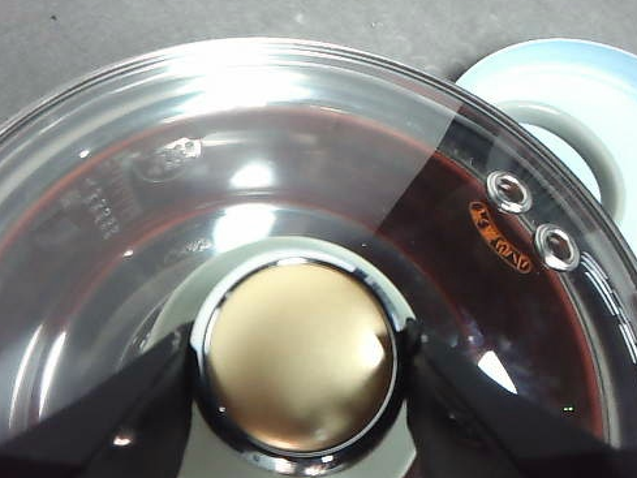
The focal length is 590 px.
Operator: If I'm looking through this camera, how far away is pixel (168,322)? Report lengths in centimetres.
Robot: 14 cm
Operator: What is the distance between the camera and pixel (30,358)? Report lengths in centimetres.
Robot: 20 cm
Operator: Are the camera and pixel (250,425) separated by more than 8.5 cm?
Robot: yes
